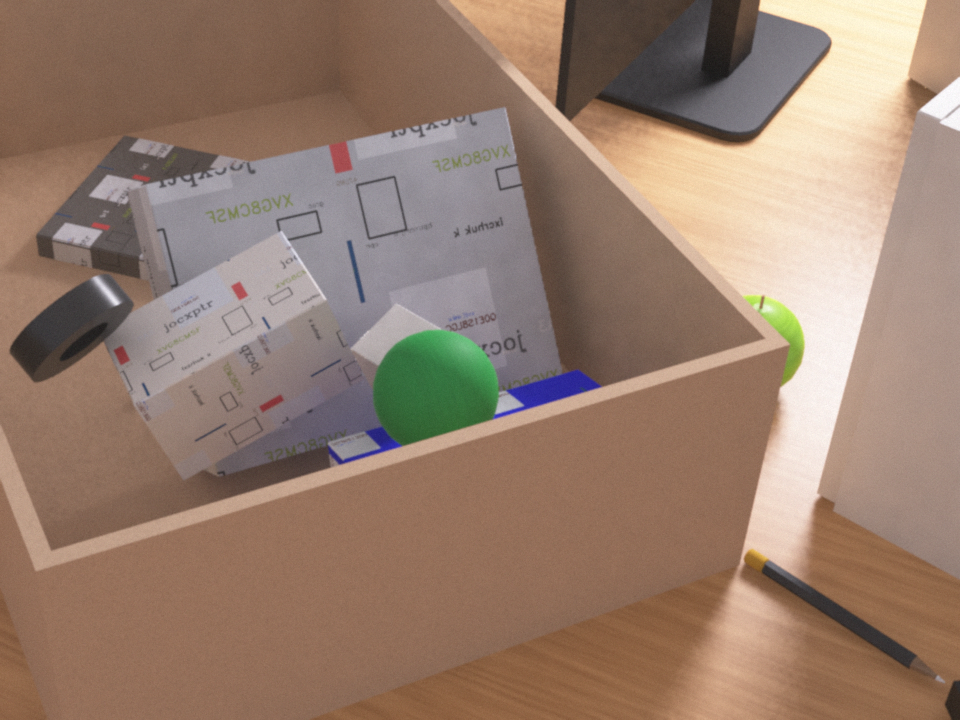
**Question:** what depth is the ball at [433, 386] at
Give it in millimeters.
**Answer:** ~813 millimetres

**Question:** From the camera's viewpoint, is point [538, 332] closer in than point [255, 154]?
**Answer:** yes

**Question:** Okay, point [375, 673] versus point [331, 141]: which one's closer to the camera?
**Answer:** point [375, 673]

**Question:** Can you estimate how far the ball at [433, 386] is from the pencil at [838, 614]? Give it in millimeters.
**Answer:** ~285 millimetres

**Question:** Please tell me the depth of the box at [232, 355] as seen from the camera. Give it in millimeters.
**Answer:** ~855 millimetres

